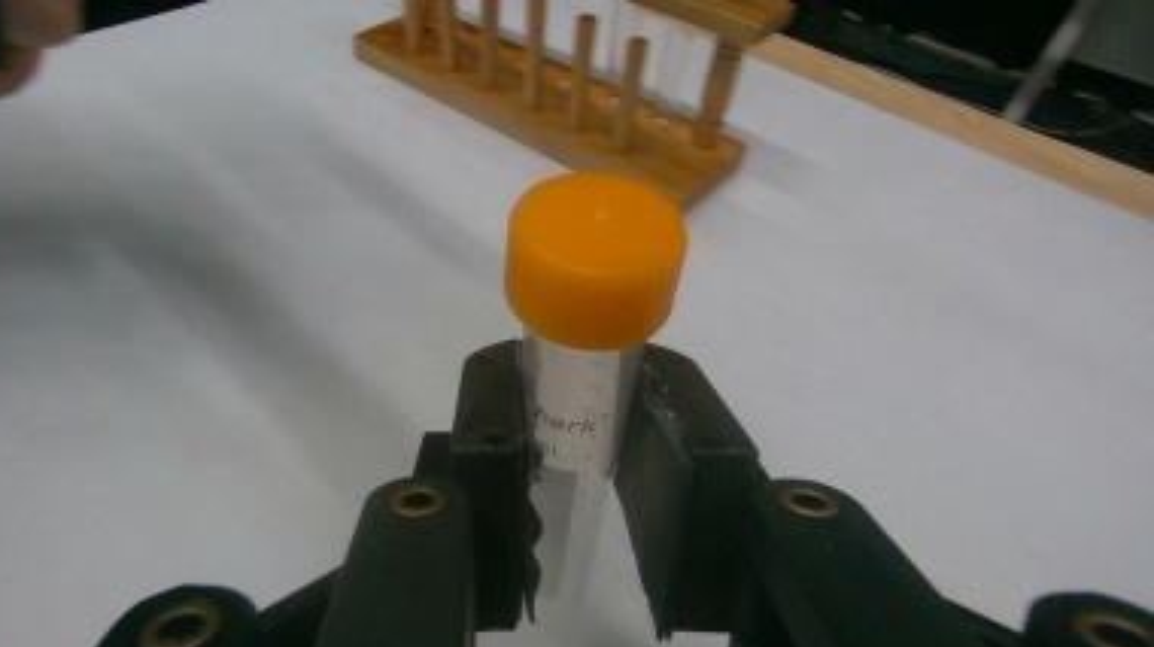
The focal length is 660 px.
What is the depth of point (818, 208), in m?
0.339
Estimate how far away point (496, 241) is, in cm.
31.1
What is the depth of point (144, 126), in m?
0.361
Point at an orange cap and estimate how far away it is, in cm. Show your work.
Location: (596, 244)
Endpoints: (508, 261), (681, 261)
Apparent size = 681 - 508 = 173 px
Real size ≈ 1.6 cm
Distance = focal length · real size / apparent size = 660 · 1.6 / 173 = 6.1 cm
